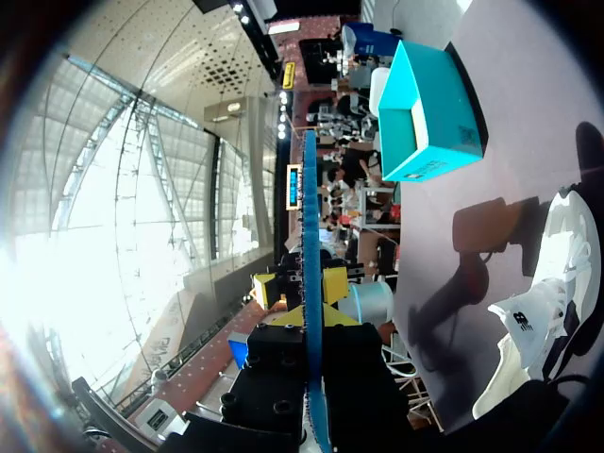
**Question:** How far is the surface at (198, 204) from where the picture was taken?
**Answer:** 509 cm

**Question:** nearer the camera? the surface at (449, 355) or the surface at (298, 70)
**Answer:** the surface at (449, 355)

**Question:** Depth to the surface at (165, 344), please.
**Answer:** 306 cm

